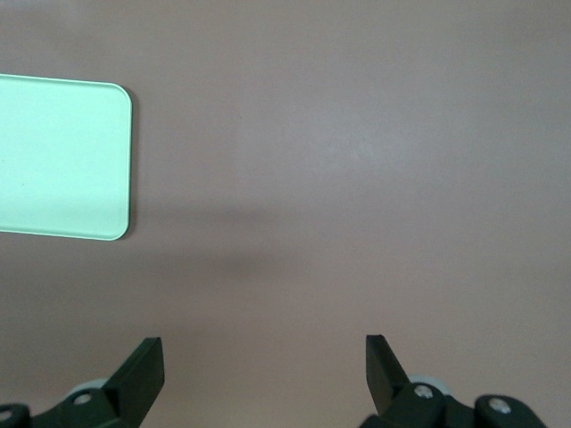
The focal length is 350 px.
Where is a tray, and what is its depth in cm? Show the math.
Location: (64, 128)
Edges: (62, 235), (66, 80)
Apparent size = √((66 - 62)² + (235 - 80)²) = 155 px
True size ≈ 26.7 cm
Depth = focal length · true size / apparent size = 350 · 26.7 / 155 = 60.3 cm
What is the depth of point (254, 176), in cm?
58.8
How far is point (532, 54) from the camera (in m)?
0.55
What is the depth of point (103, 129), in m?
0.58
